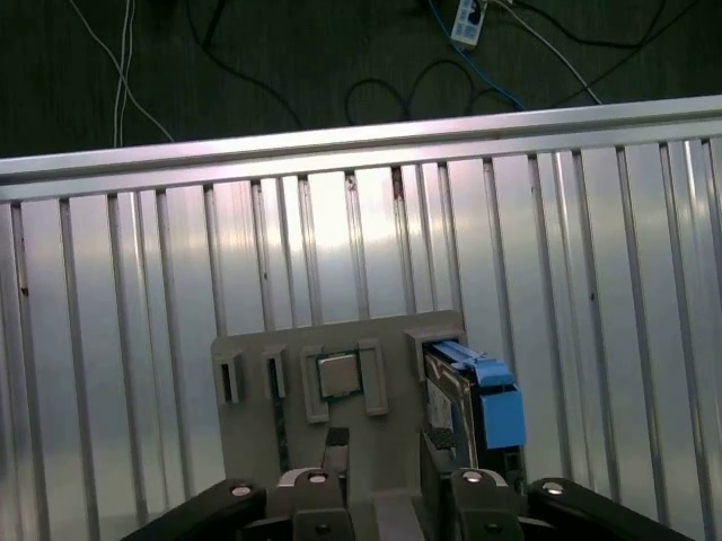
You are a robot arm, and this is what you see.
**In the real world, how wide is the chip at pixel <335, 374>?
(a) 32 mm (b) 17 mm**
a

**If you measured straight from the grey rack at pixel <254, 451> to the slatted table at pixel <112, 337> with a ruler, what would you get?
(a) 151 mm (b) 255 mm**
a

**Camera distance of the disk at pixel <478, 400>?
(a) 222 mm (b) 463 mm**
a

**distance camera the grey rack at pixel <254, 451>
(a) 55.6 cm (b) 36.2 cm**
b

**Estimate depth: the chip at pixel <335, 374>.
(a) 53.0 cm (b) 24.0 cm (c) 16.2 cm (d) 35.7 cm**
d

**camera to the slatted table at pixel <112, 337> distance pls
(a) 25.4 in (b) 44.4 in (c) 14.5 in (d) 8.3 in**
c

